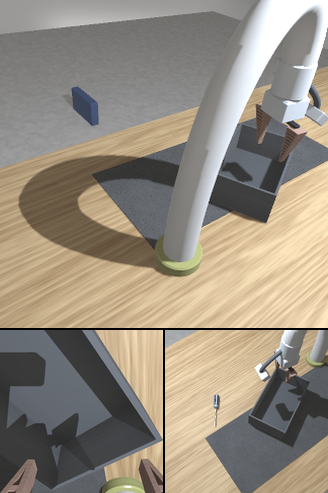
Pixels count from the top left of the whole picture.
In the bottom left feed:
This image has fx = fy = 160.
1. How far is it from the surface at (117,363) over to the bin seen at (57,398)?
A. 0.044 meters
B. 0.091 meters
B.
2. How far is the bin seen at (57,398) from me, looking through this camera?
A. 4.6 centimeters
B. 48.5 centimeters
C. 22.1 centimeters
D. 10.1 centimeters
C.
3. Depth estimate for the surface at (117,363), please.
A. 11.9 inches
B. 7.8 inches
B.
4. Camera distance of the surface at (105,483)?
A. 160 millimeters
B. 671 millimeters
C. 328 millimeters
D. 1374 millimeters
C.
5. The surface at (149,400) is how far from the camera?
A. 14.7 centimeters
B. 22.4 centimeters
B.
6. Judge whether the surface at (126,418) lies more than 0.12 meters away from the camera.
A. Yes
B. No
A.
